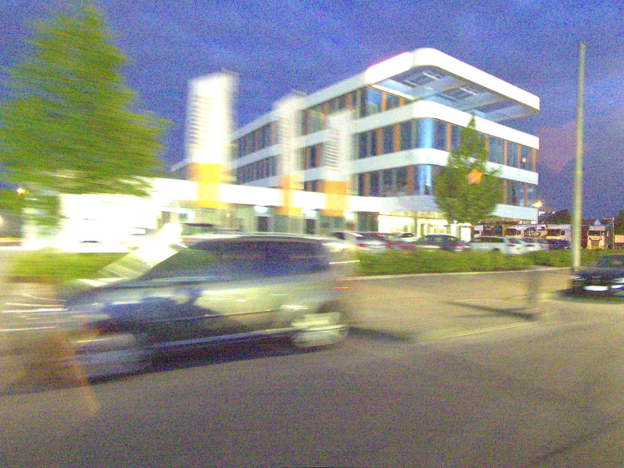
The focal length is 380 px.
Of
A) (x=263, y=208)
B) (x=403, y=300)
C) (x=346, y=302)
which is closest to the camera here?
(x=346, y=302)

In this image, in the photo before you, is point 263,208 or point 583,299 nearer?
point 583,299

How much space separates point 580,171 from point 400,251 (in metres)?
9.74

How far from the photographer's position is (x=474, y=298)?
1068 cm

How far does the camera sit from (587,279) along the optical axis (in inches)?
443

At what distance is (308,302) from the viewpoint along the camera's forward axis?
17.6ft

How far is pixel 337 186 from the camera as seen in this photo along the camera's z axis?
50.2ft

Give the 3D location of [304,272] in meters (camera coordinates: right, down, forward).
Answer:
(-0.10, 0.52, 5.42)

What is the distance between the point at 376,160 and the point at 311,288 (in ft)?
94.5

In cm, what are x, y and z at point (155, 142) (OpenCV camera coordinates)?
(-530, -297, 1317)

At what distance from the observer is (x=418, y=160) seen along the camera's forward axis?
29.7m

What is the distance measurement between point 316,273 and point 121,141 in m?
9.77

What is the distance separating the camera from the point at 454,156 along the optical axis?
24.8 metres

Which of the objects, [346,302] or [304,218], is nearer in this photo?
[346,302]

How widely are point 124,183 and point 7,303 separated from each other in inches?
184

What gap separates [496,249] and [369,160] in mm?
13292

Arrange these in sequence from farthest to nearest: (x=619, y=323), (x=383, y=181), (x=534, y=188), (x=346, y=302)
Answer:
(x=534, y=188), (x=383, y=181), (x=619, y=323), (x=346, y=302)

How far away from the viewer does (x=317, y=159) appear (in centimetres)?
3913

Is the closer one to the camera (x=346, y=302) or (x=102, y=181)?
(x=346, y=302)

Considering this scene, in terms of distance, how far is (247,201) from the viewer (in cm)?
2665

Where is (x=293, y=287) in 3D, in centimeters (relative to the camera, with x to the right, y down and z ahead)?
(-26, 71, 532)

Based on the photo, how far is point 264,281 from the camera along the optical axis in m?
5.05

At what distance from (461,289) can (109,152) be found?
11.6 metres
